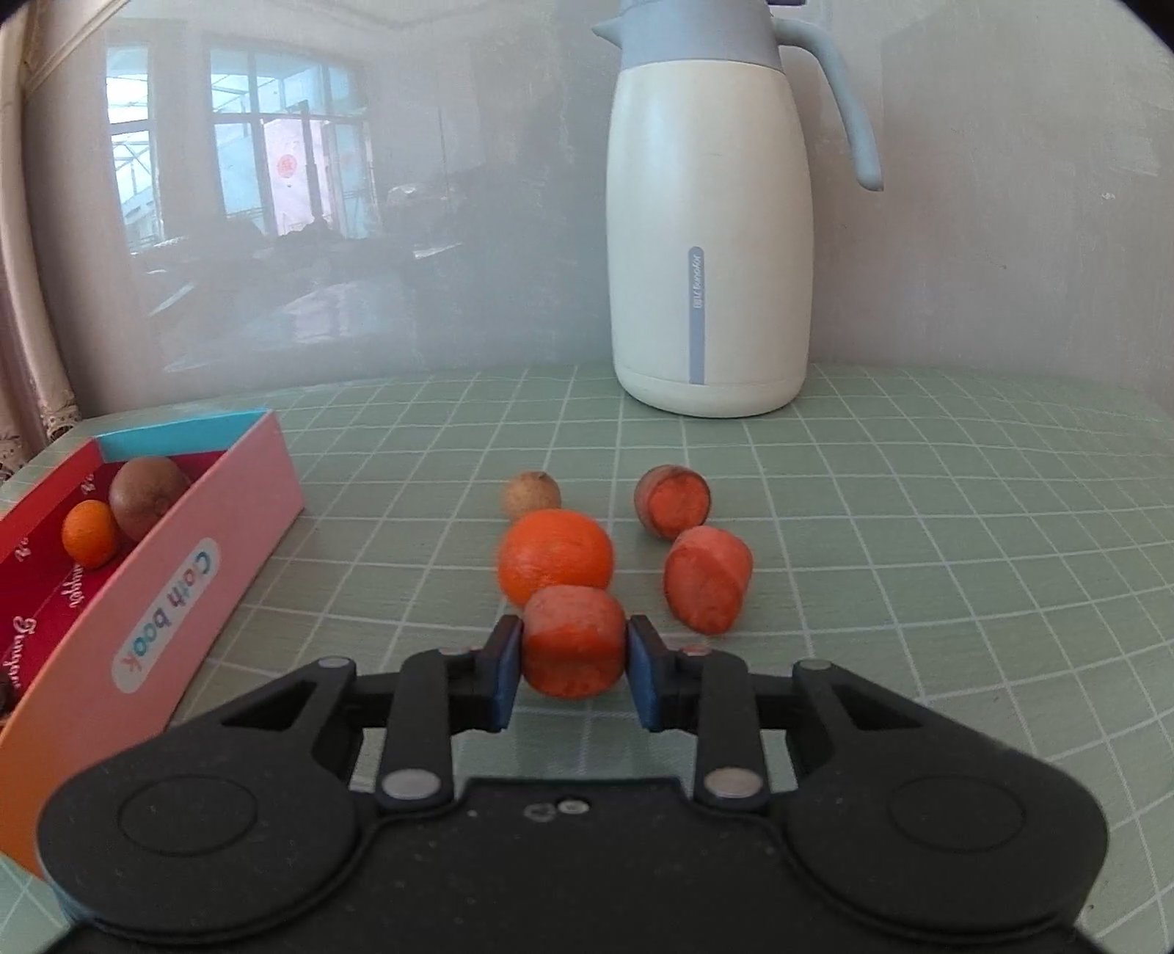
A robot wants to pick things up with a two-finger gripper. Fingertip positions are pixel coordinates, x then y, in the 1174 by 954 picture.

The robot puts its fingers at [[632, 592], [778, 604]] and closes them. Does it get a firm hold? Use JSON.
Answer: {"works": true}

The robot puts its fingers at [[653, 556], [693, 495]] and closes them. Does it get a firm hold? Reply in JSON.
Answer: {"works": false, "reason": "misses"}

